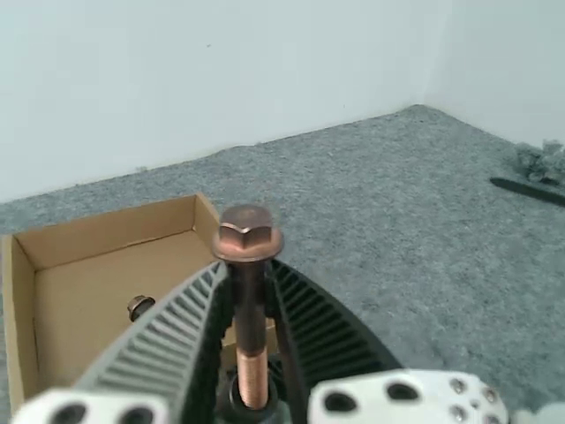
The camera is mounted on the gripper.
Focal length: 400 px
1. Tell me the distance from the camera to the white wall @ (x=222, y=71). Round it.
around 45 cm
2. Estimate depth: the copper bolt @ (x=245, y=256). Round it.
around 11 cm
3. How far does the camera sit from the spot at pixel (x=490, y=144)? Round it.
around 54 cm
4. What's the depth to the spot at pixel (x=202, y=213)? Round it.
around 34 cm
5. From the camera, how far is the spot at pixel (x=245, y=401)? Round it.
around 14 cm
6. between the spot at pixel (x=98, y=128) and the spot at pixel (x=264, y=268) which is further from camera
the spot at pixel (x=98, y=128)
